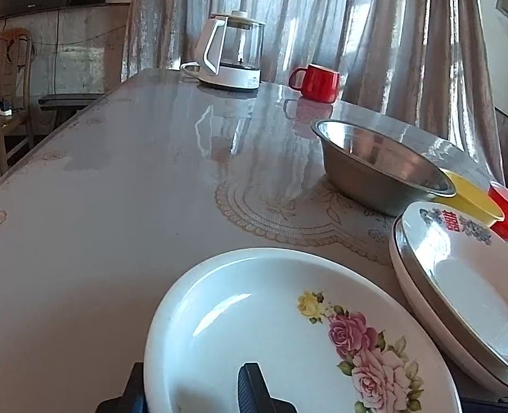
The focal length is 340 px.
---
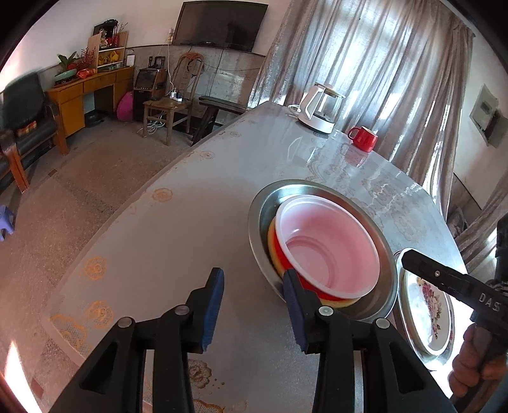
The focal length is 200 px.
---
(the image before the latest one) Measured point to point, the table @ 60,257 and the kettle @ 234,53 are 60.8 cm apart.
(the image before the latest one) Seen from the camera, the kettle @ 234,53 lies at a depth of 66.8 cm.
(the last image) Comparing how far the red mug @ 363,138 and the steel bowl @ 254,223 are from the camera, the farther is the red mug.
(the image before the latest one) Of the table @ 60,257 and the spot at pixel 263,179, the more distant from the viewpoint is the spot at pixel 263,179.
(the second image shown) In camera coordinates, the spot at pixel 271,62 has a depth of 134.6 cm.
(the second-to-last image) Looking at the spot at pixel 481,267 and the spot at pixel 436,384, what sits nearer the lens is the spot at pixel 436,384.
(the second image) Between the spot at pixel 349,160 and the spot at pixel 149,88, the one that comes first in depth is the spot at pixel 349,160.
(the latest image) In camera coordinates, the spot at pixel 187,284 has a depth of 16.2 cm.
